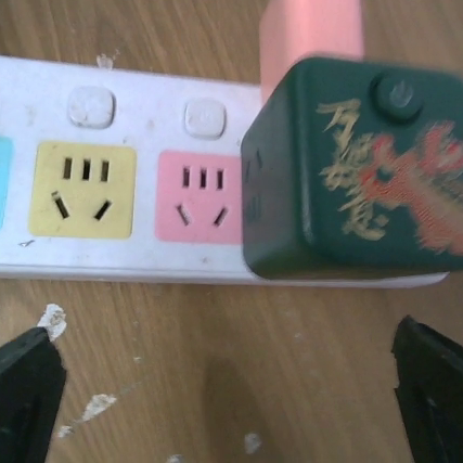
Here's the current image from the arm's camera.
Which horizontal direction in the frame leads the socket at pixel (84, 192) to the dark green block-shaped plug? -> right
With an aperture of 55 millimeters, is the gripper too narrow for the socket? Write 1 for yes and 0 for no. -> 0
